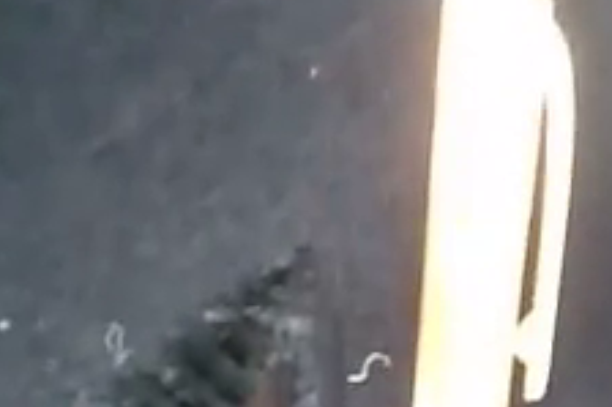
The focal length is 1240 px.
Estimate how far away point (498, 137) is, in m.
0.129
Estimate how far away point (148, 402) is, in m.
0.102
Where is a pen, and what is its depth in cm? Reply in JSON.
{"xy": [493, 80], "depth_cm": 12.7}
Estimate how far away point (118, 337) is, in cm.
14.3
